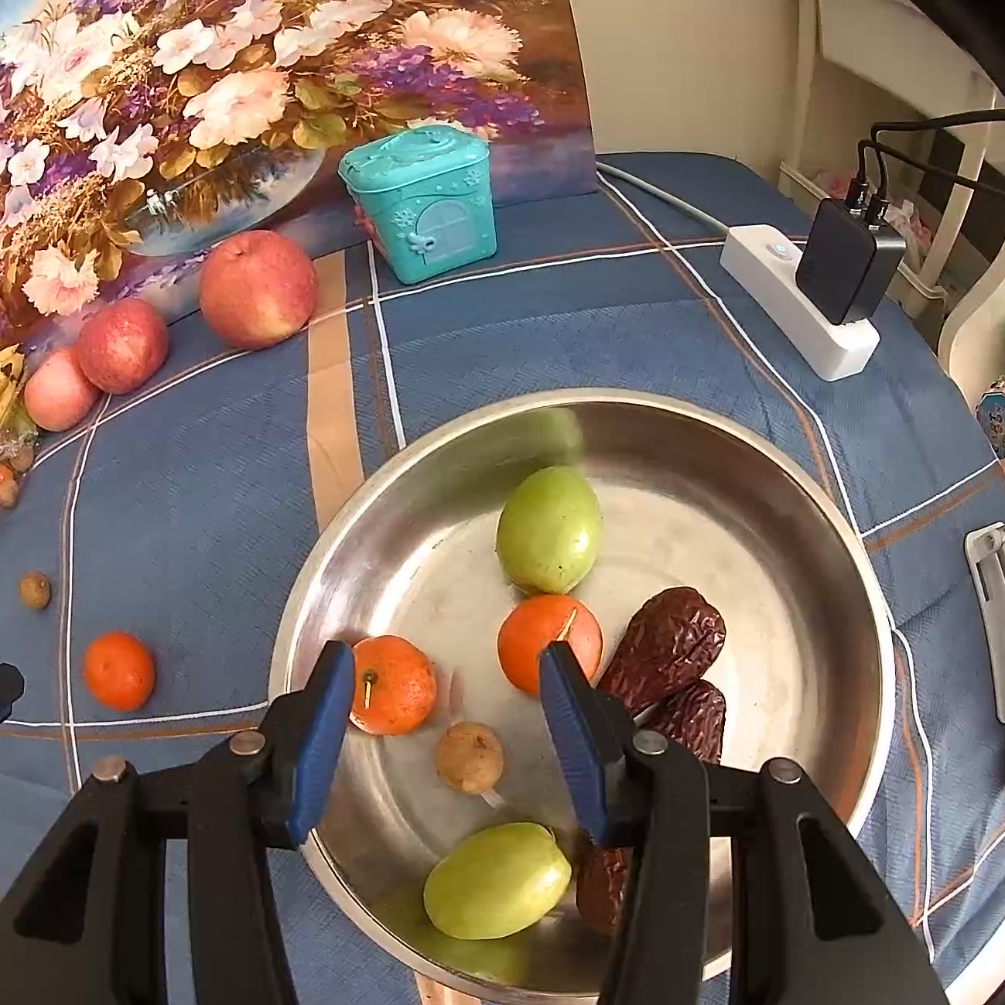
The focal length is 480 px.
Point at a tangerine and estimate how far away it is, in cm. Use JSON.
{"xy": [546, 616], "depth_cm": 15.0}
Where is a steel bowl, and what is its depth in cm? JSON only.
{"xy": [701, 500], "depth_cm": 17.6}
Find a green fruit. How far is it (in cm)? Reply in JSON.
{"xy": [507, 874], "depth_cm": 11.8}
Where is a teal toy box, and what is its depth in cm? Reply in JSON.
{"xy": [422, 190], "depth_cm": 21.0}
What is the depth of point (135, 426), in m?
0.27
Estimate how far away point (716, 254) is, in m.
0.24
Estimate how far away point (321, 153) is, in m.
0.24
